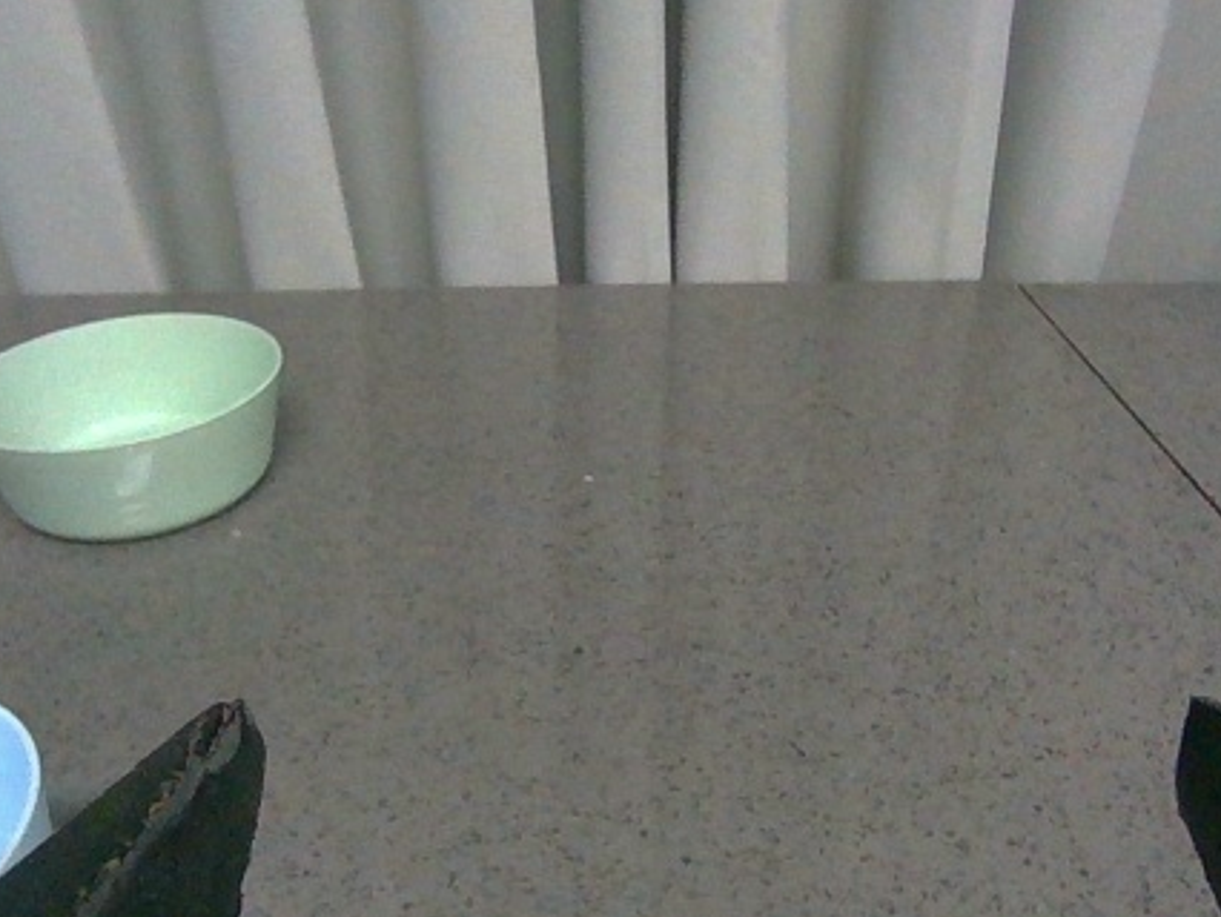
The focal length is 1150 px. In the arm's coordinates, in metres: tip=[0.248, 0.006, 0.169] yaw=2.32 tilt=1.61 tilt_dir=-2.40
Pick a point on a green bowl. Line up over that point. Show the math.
Green bowl: at (179, 448)
Going straight down, the gripper lands: below the picture
Offset right in the picture ≈ -0.155 m
Offset up in the picture ≈ 0.270 m
Picture right, in the arm's axes = (cos(yaw), sin(yaw)) = (cos(2.32), sin(2.32)) = (-0.681, 0.732)
Picture up, in the arm's axes = (-sin(yaw), cos(yaw)) = (-0.732, -0.681)
Move = offset right · picture right + offset up · picture up = -0.155 · (-0.681, 0.732) + 0.270 · (-0.732, -0.681) = (-0.092, -0.297) m
Target = tip + move = (0.248, 0.006) + (-0.092, -0.297) = (0.156, -0.291) m
Length of the move = √((-0.092)² + (-0.297)²) = 0.311 m
Lined up already (within 0.02 m)? 0.311 ≥ 0.02, so no
